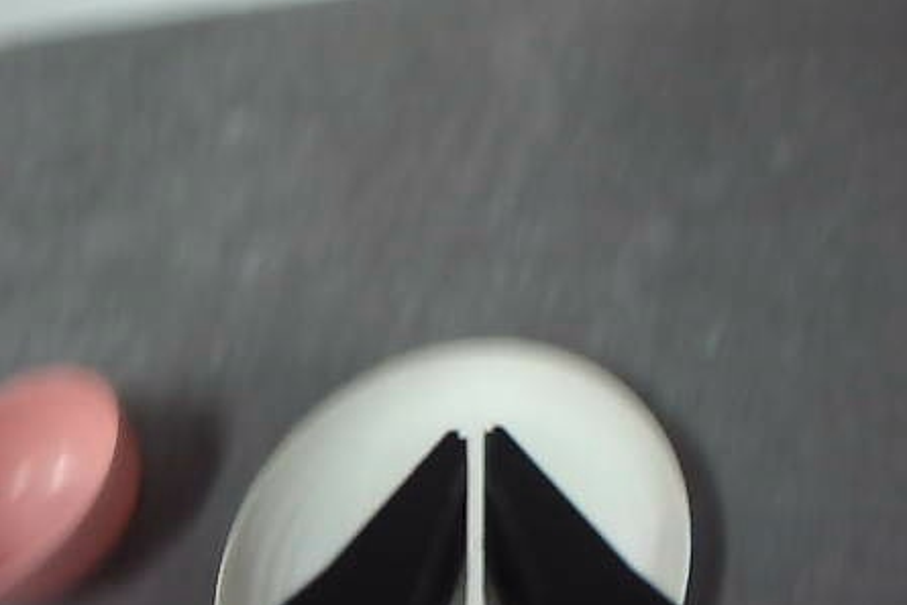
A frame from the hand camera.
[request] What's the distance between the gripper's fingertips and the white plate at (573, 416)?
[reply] About 30.1 cm.
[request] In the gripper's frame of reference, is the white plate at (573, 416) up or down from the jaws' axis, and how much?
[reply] Move 15.4 cm down.
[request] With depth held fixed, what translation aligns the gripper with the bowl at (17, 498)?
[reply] Adjust 23.8 cm left and 23.0 cm down.
